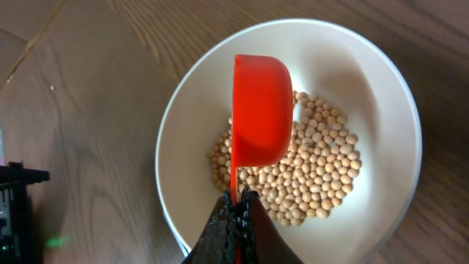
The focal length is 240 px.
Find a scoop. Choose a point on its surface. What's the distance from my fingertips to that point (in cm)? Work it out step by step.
Where the fingertips would meet: pixel (231, 218), depth ≈ 9.5 cm
Scoop: pixel (262, 100), depth ≈ 11.0 cm
Forward = object depth - fingertip depth = 11.0 - 9.5 = 1.5 cm
Right of the fingertips ≈ 1.4 cm
Down from the fingertips ≈ -4.9 cm
Straight-line distance = sqrt(forward^2 + right^2 + down^2) = sqrt(1.5^2 + 1.4^2 + (-4.9)^2) = 5.3 cm
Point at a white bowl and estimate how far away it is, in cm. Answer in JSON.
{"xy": [341, 69], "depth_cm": 15.8}
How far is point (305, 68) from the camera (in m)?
0.184
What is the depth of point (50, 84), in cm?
55.4
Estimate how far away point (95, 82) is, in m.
0.457
